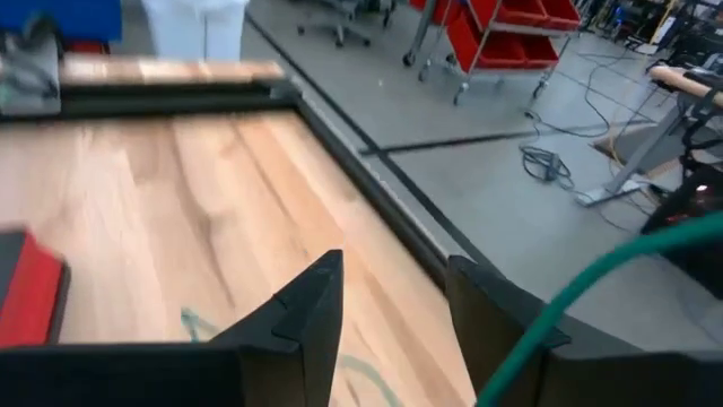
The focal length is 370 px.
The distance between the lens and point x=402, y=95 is 9.0 feet.
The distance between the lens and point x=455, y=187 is 6.4 feet.
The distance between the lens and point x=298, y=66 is 8.9 feet.
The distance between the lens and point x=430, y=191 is 6.1 feet.
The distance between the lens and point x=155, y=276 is 1.0 feet.
